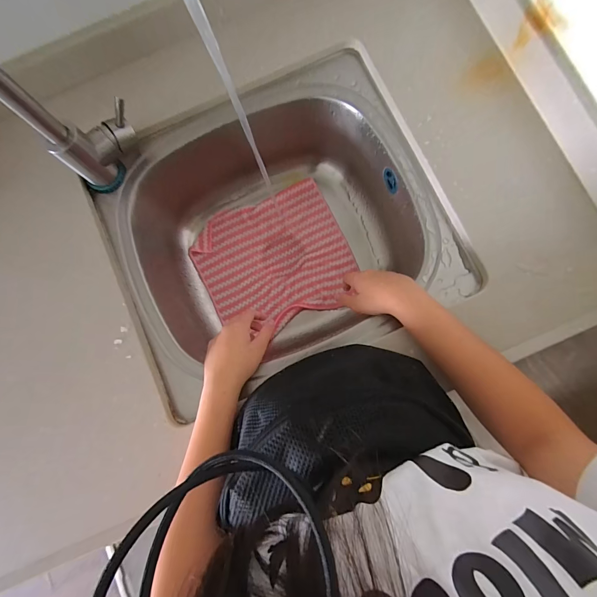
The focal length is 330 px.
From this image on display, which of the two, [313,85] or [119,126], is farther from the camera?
[313,85]

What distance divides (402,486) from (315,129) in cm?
48.3

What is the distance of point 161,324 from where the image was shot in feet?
1.433

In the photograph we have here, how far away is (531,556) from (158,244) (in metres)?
0.527

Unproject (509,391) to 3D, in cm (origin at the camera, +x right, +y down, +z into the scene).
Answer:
(20.2, 8.9, 31.9)

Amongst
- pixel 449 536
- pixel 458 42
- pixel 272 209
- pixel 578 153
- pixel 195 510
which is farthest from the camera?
pixel 272 209

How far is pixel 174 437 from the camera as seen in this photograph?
39.0 centimetres

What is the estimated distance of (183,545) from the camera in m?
0.281

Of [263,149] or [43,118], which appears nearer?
[43,118]

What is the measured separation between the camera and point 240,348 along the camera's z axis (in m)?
0.404

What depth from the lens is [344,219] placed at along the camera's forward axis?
1.968ft

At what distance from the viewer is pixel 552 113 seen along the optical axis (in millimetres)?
407

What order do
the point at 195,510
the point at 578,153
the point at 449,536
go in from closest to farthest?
the point at 449,536, the point at 195,510, the point at 578,153

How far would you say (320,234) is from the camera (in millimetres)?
602

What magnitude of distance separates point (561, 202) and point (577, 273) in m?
0.091

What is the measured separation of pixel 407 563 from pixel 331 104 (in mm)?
512

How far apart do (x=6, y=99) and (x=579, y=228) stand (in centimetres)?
63.2

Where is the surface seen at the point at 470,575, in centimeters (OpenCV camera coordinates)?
(8.2, 13.2, 15.9)

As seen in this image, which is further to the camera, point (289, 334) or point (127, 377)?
point (289, 334)

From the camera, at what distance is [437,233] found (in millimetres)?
434

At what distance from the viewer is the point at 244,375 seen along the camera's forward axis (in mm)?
393

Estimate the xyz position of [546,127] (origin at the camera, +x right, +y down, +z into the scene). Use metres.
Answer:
(0.314, -0.217, 0.422)

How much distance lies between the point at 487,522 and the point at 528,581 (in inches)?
1.08
